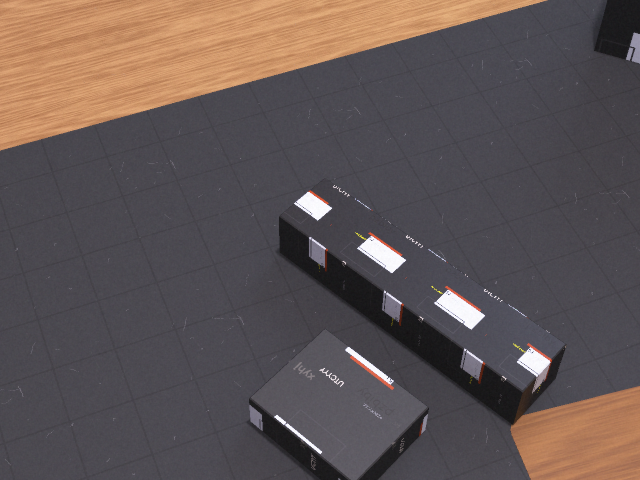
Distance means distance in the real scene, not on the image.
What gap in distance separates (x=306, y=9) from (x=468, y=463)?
1.413 meters

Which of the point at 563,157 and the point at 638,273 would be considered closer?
the point at 638,273

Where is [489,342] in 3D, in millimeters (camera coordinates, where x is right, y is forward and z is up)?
(105, 731, -64)

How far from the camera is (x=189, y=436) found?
0.735 m

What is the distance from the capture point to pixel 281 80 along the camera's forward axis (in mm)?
930

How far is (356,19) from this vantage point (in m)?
2.014

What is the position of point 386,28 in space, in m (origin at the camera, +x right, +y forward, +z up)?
(0.113, 2.001, 0.361)

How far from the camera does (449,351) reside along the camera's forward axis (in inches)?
29.19

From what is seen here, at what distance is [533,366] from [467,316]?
5.3 cm

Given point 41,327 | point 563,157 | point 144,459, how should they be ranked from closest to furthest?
point 144,459 → point 41,327 → point 563,157

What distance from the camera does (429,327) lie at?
29.16 inches

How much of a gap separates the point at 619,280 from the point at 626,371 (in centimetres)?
7.4

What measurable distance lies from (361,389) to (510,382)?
91 mm

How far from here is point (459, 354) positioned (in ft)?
2.411

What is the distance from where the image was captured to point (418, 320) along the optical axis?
745mm

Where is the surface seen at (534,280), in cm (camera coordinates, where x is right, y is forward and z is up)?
(14.9, 81.3, -2.8)

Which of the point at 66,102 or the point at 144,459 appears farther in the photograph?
the point at 66,102

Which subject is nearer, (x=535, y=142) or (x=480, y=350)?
(x=480, y=350)

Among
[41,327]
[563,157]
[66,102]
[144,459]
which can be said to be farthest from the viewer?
[66,102]

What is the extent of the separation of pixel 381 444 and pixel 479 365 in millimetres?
81

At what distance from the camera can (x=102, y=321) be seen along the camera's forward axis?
78.8cm

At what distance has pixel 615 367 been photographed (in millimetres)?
770

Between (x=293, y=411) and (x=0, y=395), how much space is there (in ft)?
0.632
